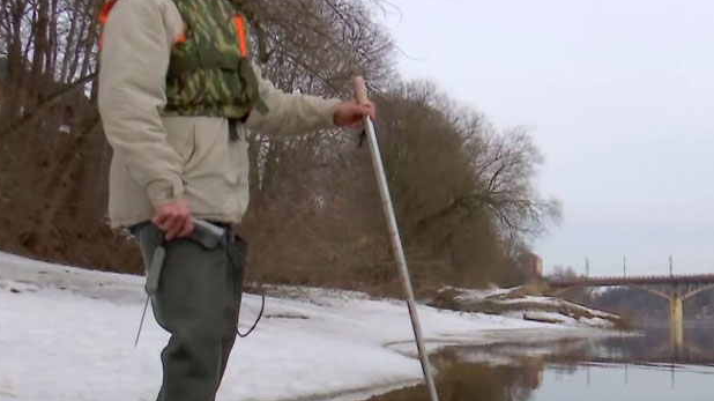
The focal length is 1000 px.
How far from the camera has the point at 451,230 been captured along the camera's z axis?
139 feet

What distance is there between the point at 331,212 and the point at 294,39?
9.85 metres

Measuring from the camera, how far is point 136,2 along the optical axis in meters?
3.61

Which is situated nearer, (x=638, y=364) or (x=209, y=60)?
(x=209, y=60)

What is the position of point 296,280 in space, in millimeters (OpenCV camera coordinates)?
(-1396, 1876, 23782)

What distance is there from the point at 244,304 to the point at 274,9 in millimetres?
4353

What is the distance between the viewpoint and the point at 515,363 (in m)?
10.4

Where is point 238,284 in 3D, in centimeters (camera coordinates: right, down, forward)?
(-44, 32, 384)

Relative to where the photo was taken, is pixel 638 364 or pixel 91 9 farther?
pixel 91 9

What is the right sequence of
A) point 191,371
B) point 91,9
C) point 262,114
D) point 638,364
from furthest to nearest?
point 91,9, point 638,364, point 262,114, point 191,371

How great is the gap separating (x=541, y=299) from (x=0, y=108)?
25.0m

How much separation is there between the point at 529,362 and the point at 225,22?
761 cm

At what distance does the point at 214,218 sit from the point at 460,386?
4.27 m

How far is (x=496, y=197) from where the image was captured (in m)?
43.3

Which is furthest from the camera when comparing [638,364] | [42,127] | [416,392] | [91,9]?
[42,127]

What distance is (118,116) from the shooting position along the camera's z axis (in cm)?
348

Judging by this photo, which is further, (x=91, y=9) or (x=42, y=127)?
(x=42, y=127)

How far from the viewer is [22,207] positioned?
18458 millimetres

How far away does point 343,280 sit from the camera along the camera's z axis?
90.9 ft

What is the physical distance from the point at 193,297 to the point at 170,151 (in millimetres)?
519

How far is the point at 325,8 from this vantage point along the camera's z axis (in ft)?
54.8

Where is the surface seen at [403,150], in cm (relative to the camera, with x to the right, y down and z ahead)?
(189, -197, 4004)

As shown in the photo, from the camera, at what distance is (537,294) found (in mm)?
47655
